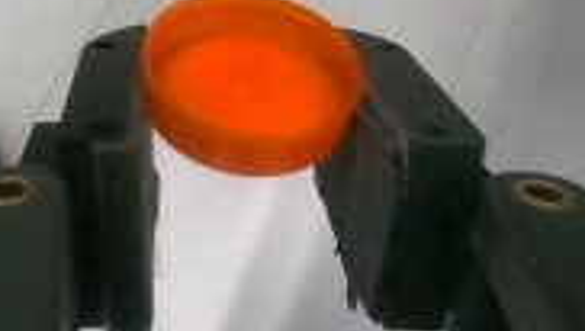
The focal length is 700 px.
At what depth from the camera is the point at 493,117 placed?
17.3 cm

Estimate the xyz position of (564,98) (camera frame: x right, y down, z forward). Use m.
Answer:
(0.063, -0.016, 0.176)

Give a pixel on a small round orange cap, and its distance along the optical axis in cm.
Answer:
(252, 78), 8.8 cm

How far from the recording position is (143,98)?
8.7cm

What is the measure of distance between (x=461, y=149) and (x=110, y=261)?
0.04m

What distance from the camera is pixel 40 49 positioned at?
180 mm

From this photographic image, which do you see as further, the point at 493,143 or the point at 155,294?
the point at 493,143

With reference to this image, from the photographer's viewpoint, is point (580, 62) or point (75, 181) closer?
point (75, 181)

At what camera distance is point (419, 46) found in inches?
7.20

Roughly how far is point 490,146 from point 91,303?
11.6 centimetres

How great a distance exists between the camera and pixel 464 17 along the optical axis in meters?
0.19

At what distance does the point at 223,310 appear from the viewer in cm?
14.7

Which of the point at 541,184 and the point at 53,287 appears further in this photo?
the point at 541,184

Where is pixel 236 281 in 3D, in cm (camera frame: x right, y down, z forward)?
(-1.3, 2.5, 15.1)

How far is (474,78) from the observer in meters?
0.18

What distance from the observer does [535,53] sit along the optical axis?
182 millimetres

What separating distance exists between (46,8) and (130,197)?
0.13 m
